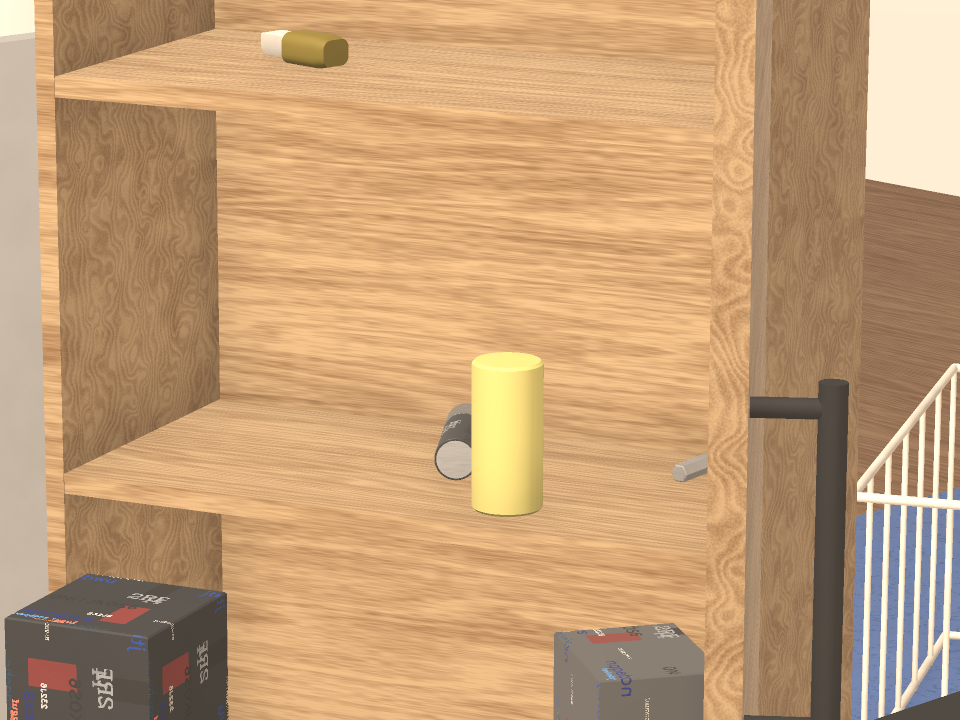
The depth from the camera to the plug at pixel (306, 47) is 1.87 meters.
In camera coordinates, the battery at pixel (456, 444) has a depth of 1.88 meters.
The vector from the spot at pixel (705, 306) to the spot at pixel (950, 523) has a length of 0.19 meters.
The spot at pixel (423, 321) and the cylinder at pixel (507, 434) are 0.18 meters apart.
